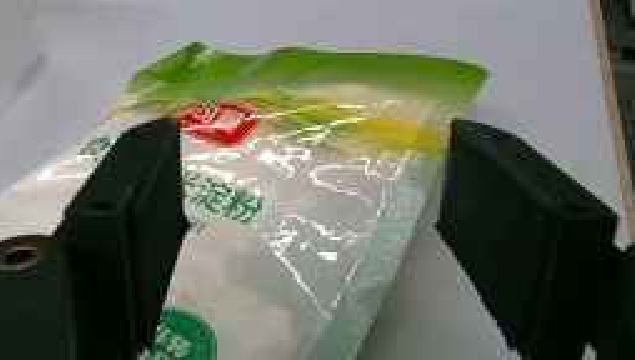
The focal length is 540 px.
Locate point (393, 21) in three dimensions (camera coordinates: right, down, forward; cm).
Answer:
(3.8, -8.1, 27.7)

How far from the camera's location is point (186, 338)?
0.454 feet

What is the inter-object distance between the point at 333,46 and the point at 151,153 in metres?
0.193

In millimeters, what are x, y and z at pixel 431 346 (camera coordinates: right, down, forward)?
(34, 51, 174)

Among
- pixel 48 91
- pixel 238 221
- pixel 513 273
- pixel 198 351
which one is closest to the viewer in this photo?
pixel 513 273

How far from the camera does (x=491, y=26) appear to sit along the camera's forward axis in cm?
27.0

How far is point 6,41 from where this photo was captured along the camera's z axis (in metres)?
0.241

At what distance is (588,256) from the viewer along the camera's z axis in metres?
0.077

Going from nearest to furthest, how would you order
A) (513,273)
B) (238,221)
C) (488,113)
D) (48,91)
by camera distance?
(513,273), (238,221), (488,113), (48,91)

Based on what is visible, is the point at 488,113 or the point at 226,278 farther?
the point at 488,113

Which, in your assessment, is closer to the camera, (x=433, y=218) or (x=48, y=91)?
(x=433, y=218)

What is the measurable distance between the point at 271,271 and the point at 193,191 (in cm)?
4.0

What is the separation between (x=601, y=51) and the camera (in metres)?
0.255

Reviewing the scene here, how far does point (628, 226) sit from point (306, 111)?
0.115m

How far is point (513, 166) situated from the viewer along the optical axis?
3.42 inches

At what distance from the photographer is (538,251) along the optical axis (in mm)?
79

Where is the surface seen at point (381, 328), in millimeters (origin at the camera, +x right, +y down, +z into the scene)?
(20, 47, 177)

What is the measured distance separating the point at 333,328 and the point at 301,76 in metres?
0.103

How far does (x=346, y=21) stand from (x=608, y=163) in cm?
13.7

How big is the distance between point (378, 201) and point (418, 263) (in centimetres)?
4.1

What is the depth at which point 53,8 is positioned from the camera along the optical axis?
30.2 centimetres

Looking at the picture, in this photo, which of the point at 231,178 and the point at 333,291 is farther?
the point at 231,178

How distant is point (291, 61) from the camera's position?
22.1 cm
